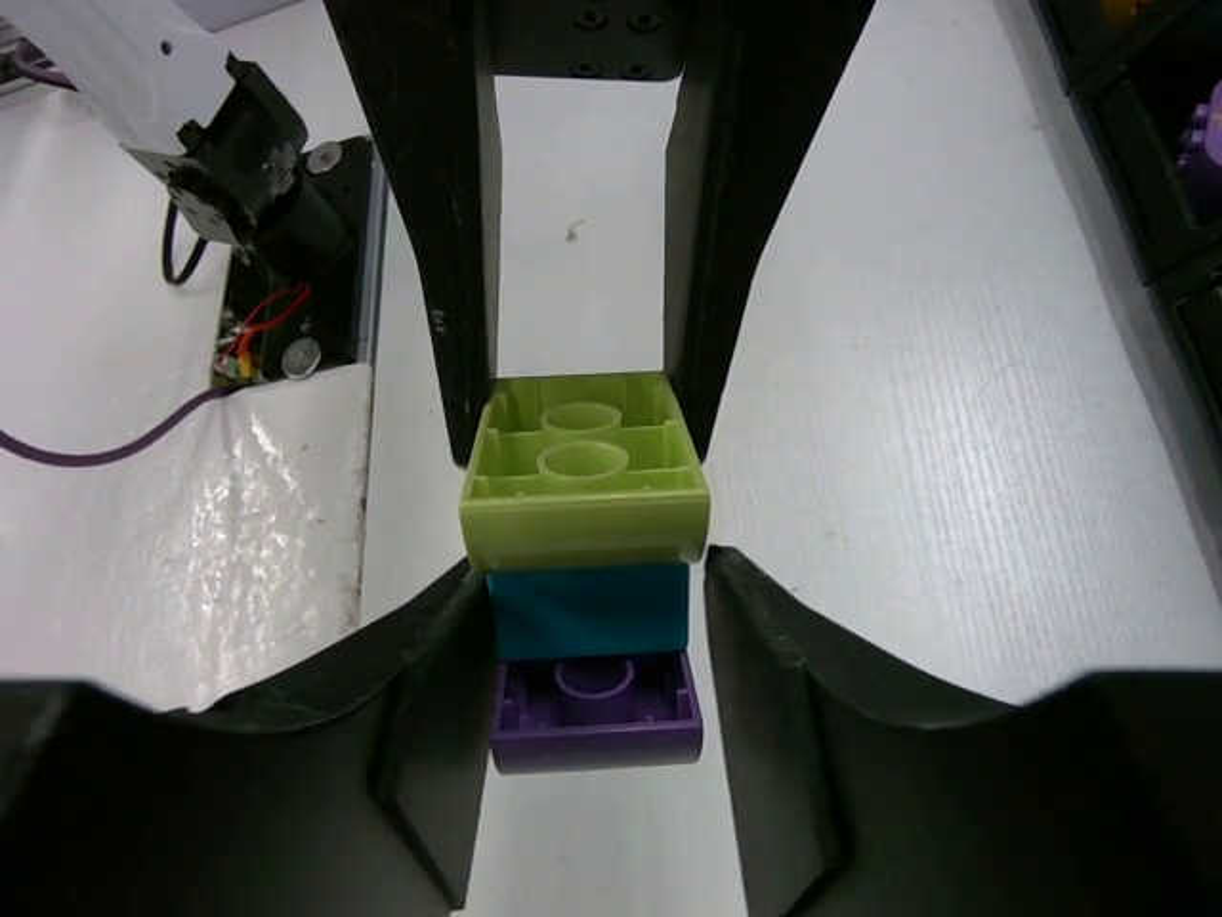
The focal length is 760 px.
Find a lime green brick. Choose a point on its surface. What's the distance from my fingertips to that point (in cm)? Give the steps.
Where the fingertips would meet: pixel (604, 561), depth ≈ 14.9 cm
Lime green brick: pixel (583, 476), depth ≈ 10.3 cm
Forward = object depth - fingertip depth = 10.3 - 14.9 = -4.6 cm
Right of the fingertips ≈ -0.3 cm
Down from the fingertips ≈ -1.8 cm
Straight-line distance = √(forward² + right² + down²) = √((-4.6)² + (-0.3)² + (-1.8)²) = 4.9 cm
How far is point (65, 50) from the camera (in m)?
0.347
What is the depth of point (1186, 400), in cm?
34.5
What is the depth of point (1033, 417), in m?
0.361
